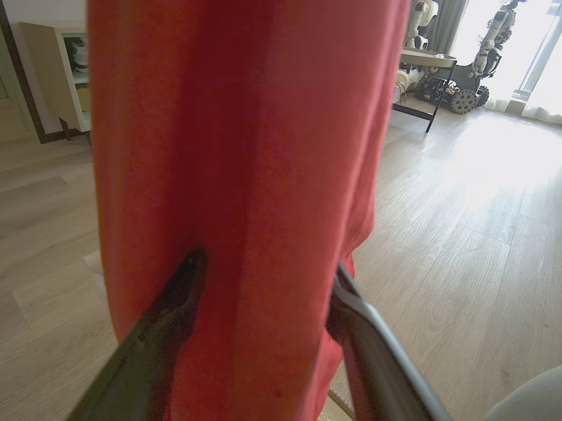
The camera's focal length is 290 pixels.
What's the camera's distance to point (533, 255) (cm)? It's 105.4 cm away.
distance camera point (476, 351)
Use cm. It's roughly 70.0 cm from the lens.
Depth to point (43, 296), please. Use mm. Roughly 654 mm from the viewpoint.
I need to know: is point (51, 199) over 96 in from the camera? No
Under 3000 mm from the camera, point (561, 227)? Yes
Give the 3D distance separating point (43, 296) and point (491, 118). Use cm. Approximately 341.4 cm.
